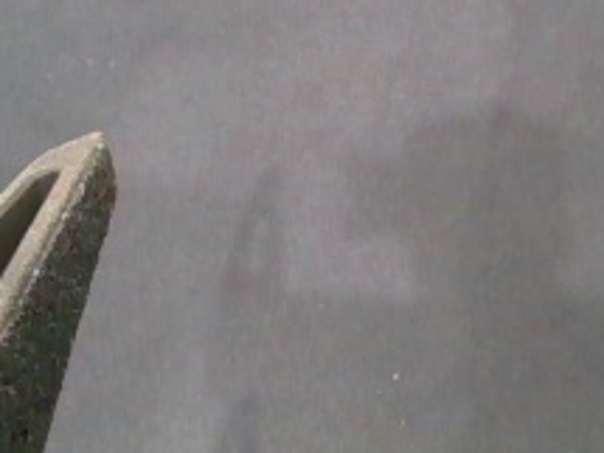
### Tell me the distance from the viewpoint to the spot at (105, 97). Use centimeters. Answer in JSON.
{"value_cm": 26.2}

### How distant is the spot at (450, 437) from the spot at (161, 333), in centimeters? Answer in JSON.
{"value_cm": 7.7}

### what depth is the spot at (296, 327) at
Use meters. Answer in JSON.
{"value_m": 0.231}

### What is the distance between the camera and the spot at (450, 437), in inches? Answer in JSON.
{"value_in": 8.5}

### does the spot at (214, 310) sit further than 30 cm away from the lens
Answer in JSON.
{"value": false}

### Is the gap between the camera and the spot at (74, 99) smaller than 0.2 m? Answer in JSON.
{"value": false}

